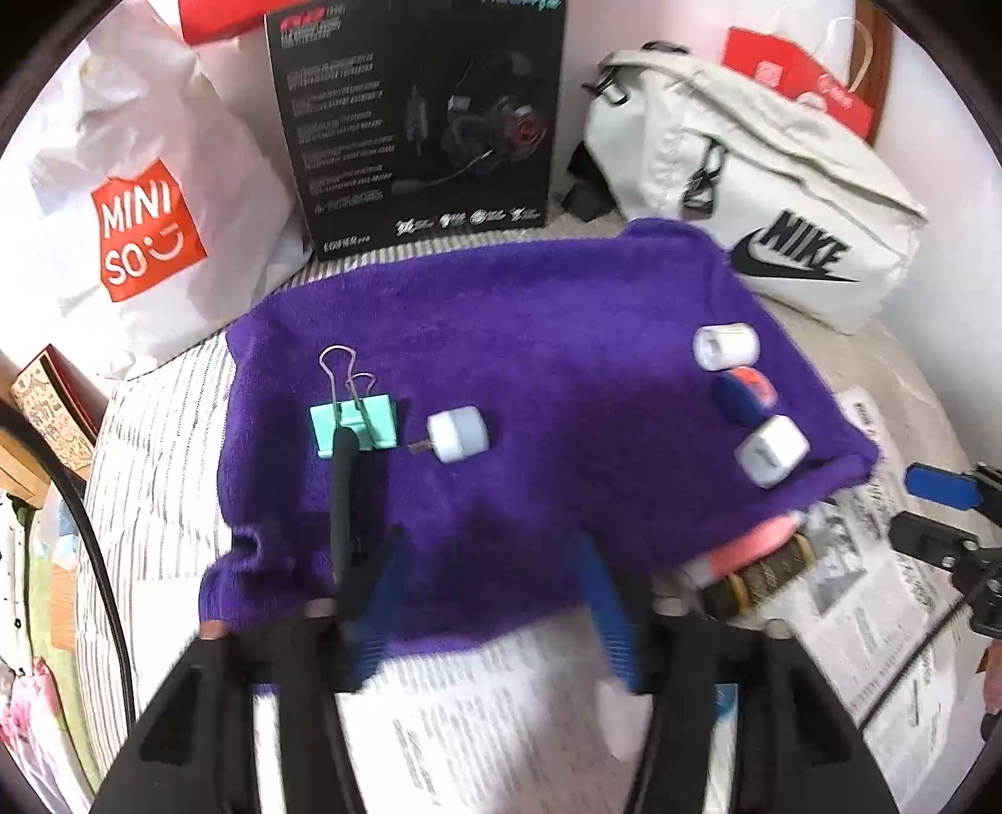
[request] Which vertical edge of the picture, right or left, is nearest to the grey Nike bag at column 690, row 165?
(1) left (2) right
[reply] 2
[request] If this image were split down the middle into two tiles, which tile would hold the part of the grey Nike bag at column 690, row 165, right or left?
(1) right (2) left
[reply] 1
